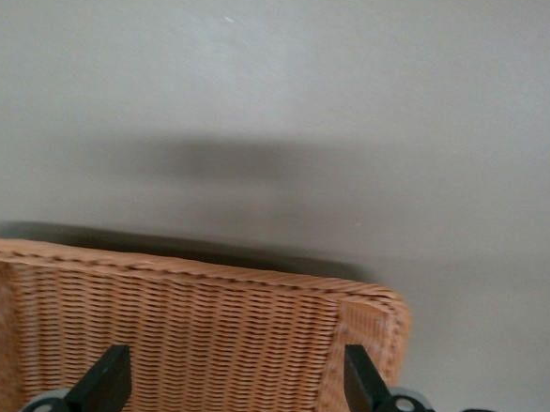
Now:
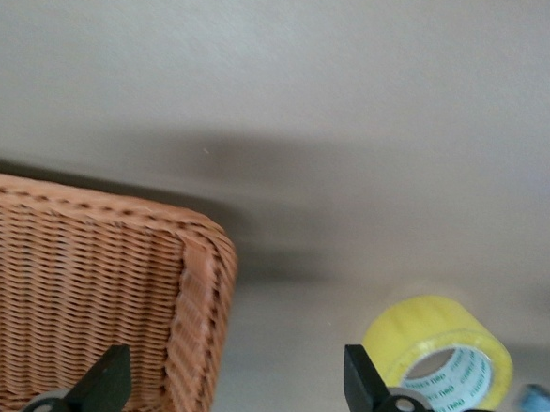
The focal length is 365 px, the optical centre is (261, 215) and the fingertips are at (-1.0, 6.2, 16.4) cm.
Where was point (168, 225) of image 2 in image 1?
[360, 298]
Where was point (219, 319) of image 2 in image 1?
[392, 368]
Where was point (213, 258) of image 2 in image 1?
[393, 321]
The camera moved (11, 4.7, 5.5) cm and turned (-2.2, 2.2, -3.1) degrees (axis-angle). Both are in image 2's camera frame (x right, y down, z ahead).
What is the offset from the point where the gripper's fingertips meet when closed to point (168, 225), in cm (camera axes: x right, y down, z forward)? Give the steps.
In image 1: (360, 298)
Lens distortion: small
Without the rotation = (360, 298) rotated by (2.2, -2.2, 3.1) degrees = (340, 287)
Disparity in x = 340 − 168 = 172 px
Pixels from centre = 340 − 261 = 79 px
Depth = (focal length × move right − pixels from centre × move ahead) / disparity = (365 × 11 − 79 × 5.5) / 172 = (4015 − 434.5) / 172 = 3580.5 / 172 = 20.8 cm
Right of the camera = (x − centre x) × depth / focal length = (168 − 261) × 20.8 / 365 = -5.3 cm
Down from the camera = (y − centre y) × depth / focal length = (225 − 215) × 20.8 / 365 = 0.6 cm
From the fingertips = (right, down, depth) − fingertips = (-5.3, 0.6, 20.8) − (-1.0, 6.2, 16.4) = (-4.3, -5.6, 4.4) cm
Between the fingers? no
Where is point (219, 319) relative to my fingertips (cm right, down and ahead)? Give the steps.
In image 1: (392, 368)
Lens distortion: small
Without the rotation = (392, 368) rotated by (2.2, -2.2, 3.1) degrees = (367, 356)
Disparity in x = 367 − 219 = 148 px
Pixels from centre = 367 − 261 = 106 px
Depth = (focal length × move right − pixels from centre × move ahead) / disparity = (365 × 11 − 106 × 5.5) / 148 = (4015 − 583) / 148 = 3432 / 148 = 23.2 cm
Right of the camera = (x − centre x) × depth / focal length = (219 − 261) × 23.2 / 365 = -2.7 cm
Down from the camera = (y − centre y) × depth / focal length = (319 − 215) × 23.2 / 365 = 6.6 cm
From the fingertips = (right, down, depth) − fingertips = (-2.7, 6.6, 23.2) − (-1.0, 6.2, 16.4) = (-1.7, 0.4, 6.8) cm
Between the fingers? no
